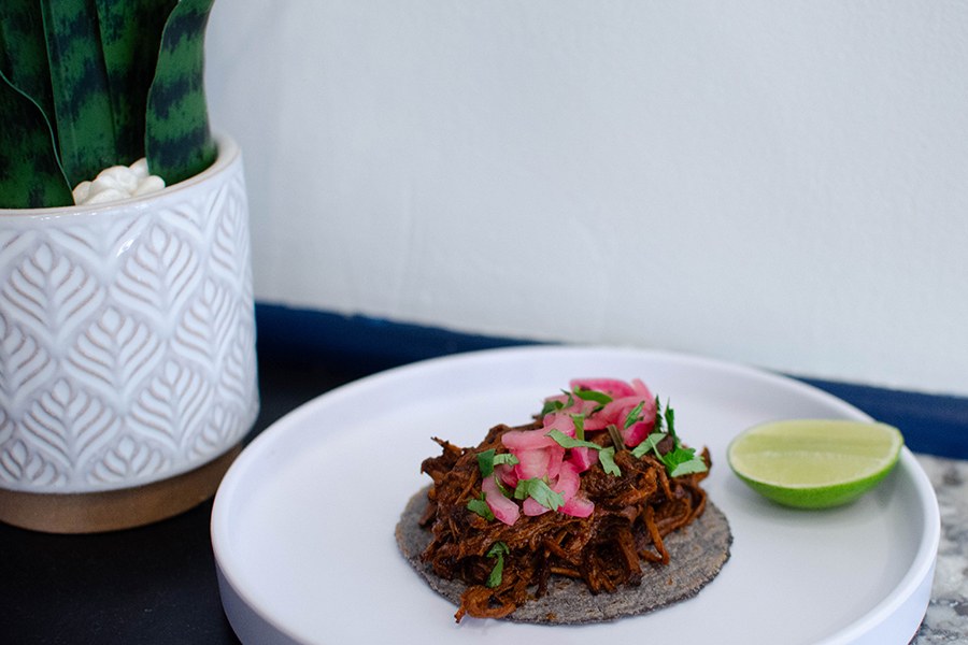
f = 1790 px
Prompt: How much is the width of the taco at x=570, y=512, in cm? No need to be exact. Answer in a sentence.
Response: The estimated width of the taco at x=570, y=512 is 10 centimetres.

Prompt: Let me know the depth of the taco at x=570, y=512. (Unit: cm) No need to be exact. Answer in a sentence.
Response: The distance between the lens and the taco at x=570, y=512 is 57 centimetres.

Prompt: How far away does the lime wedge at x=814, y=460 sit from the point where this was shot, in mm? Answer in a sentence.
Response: From the viewpoint of this photo, the lime wedge at x=814, y=460 is 617 millimetres away.

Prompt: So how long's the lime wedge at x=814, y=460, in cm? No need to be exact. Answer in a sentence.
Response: Judging from the image, the lime wedge at x=814, y=460 is about 6 centimetres long.

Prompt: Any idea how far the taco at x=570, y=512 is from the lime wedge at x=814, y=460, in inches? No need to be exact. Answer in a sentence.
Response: distance from the taco at x=570, y=512 to the lime wedge at x=814, y=460 is roughly 4 inches

